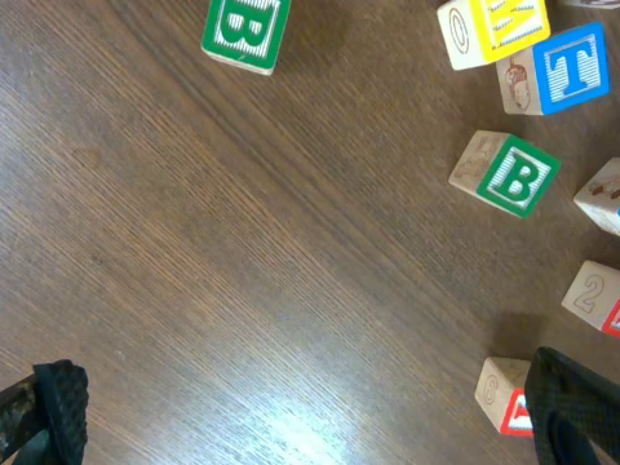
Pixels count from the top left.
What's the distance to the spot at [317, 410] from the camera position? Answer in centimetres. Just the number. 25.7
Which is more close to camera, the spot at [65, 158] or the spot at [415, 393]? spot at [65, 158]
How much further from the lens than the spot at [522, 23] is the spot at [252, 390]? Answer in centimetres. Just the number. 7.5
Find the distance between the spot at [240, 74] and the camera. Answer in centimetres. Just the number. 19.9
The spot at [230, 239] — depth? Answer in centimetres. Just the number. 22.2
